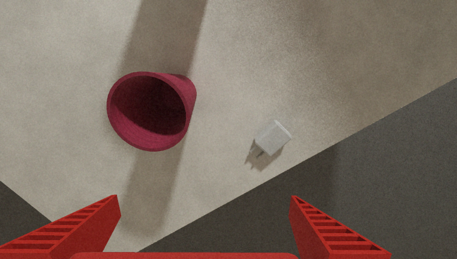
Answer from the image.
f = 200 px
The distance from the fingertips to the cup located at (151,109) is 14.6 cm.
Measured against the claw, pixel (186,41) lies left.
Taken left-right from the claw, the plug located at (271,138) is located 7.0 cm right.
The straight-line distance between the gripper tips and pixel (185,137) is 17.0 cm.
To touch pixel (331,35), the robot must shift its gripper 13.4 cm right, 10.7 cm up and 15.9 cm forward.
